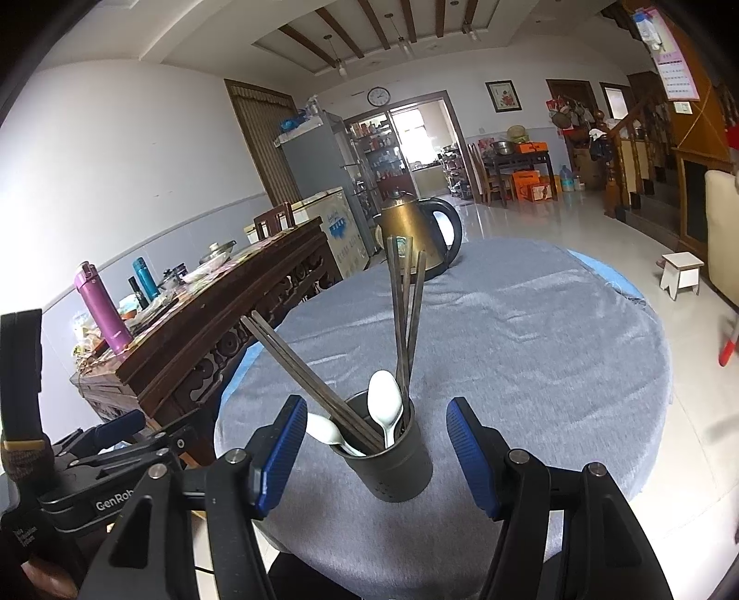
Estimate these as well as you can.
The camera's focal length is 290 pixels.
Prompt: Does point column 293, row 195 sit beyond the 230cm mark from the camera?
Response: yes

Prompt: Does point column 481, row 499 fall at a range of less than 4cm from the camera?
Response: no

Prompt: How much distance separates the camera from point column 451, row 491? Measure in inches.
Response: around 9.5in

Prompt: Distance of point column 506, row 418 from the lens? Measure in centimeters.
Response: around 29.0cm

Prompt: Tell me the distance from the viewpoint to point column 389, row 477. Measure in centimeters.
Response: around 22.0cm

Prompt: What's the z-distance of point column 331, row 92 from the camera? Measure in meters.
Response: around 3.510m

